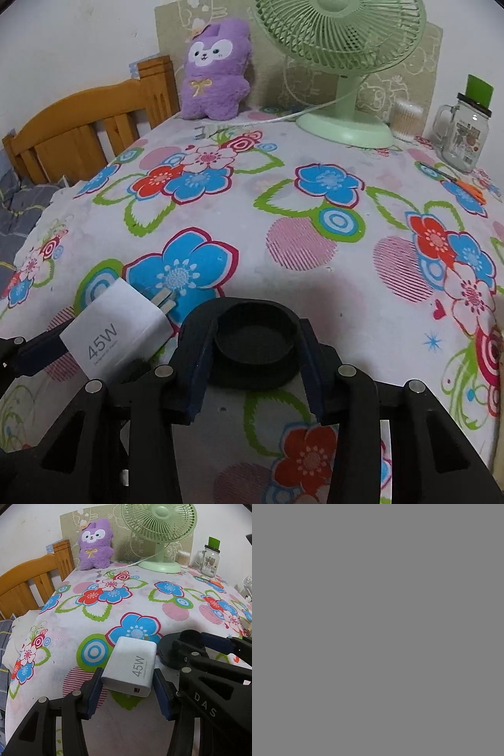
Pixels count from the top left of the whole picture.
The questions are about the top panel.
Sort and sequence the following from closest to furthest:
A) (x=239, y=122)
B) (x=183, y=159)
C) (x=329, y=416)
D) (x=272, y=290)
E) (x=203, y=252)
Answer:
(x=329, y=416)
(x=272, y=290)
(x=203, y=252)
(x=183, y=159)
(x=239, y=122)

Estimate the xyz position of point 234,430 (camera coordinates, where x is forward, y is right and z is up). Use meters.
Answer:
(0.098, -0.010, -0.091)

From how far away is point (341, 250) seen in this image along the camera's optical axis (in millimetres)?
173

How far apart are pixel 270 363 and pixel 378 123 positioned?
16.55 inches

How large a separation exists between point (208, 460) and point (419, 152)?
478mm

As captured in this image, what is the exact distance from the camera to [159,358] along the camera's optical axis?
0.405ft

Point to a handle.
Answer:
[440,121]

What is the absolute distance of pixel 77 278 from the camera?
6.52 inches

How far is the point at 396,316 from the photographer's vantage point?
0.441ft

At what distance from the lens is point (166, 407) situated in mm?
61

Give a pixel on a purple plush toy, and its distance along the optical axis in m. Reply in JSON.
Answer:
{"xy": [217, 66], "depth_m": 0.320}

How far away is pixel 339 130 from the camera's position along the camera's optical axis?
1.005 feet

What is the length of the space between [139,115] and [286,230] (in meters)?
0.561

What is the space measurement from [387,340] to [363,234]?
9.2cm

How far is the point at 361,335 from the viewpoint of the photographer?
0.129 m

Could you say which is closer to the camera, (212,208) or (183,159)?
(212,208)

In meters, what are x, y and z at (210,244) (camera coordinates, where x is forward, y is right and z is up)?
(0.182, -0.032, 0.006)

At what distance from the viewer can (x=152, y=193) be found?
23.6 cm

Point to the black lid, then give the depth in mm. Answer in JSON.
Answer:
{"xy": [254, 342], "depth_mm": 114}

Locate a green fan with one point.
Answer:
(337, 59)

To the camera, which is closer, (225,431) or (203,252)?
(225,431)
